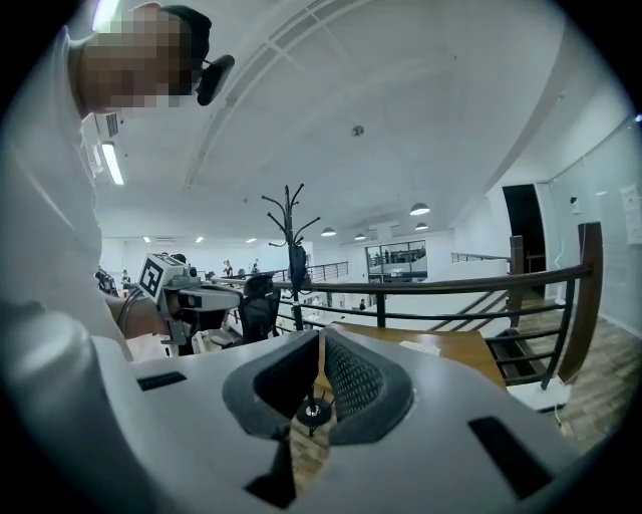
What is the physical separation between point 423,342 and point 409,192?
548.7 cm

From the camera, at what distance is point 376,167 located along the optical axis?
3536 millimetres

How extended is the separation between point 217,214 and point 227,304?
451.7 centimetres

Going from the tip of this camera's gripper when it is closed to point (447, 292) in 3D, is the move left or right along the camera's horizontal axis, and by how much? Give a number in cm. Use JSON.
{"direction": "right", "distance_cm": 78.1}

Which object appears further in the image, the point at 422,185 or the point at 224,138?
the point at 422,185

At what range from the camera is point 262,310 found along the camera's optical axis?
46.65 inches

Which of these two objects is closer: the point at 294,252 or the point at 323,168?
the point at 294,252

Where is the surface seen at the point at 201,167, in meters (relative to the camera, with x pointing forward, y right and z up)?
(2.427, -2.564, 1.855)

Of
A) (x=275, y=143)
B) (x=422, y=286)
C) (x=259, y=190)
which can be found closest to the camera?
(x=422, y=286)

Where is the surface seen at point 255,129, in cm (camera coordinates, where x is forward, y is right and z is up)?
(205.9, -117.1, 218.7)

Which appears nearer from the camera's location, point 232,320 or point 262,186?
point 232,320

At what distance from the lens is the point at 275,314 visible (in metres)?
1.319

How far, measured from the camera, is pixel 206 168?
8.643ft

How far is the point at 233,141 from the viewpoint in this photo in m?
2.173

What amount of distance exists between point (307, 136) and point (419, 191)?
4325mm

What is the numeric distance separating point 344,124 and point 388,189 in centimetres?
294.6

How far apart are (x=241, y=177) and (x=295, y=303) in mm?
3819

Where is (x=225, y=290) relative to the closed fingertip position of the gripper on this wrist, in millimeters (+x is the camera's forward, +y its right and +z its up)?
(151, -180, -15)

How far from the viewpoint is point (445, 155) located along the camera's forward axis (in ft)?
9.114

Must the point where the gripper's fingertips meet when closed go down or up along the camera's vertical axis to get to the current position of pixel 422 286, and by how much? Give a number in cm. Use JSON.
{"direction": "down", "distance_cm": 14.9}

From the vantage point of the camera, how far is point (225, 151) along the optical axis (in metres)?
2.353

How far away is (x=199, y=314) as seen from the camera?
22.1cm

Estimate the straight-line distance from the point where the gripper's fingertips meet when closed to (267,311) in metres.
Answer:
1.299

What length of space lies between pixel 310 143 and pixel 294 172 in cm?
103.0

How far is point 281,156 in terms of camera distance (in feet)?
9.607

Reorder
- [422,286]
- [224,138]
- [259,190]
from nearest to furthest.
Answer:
[422,286] → [224,138] → [259,190]

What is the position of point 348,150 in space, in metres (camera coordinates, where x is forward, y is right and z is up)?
(2.938, 0.564, 2.314)
